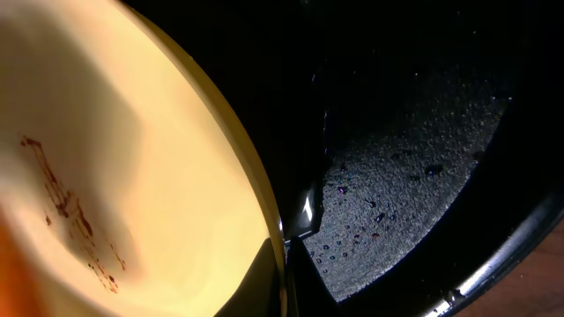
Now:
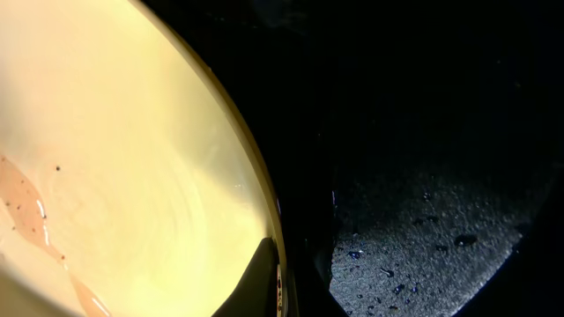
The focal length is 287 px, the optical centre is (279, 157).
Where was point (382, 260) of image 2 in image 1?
[366, 192]
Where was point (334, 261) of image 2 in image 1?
[325, 197]
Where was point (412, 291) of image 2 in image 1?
[391, 218]
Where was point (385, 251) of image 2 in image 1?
[368, 184]
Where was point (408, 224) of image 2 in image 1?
[387, 158]
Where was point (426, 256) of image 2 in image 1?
[402, 186]
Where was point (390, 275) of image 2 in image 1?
[373, 205]
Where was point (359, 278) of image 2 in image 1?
[346, 211]
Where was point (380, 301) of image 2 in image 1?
[364, 230]
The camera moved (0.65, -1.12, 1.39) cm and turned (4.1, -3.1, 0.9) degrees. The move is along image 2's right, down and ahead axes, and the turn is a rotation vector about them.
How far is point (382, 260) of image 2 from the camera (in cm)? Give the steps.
In image 1: (366, 192)
Lens distortion: small
With the camera's turn undone = (366, 192) rotated by (-4.1, 3.1, -0.9) degrees = (385, 212)
Shift in y = 212 - 260 = -48 px
Pixels from centre = 212 - 157 = 55 px
Depth = (focal length * move down - pixels from centre * move ahead) / shift = (287 * (-1.12) - 55 * 1.39) / (-48) = (-321.44 - 76.45) / (-48) = -397.89 / (-48) = 8.3 cm
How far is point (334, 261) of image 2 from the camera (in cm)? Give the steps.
In image 1: (325, 197)
Lens distortion: small
With the camera's turn undone = (325, 197) rotated by (-4.1, 3.1, -0.9) degrees = (343, 218)
Shift in y = 218 - 261 = -43 px
Pixels from centre = 218 - 157 = 61 px
Depth = (focal length * move down - pixels from centre * move ahead) / shift = (287 * (-1.12) - 61 * 1.39) / (-43) = (-321.44 - 84.79) / (-43) = -406.23 / (-43) = 9.4 cm
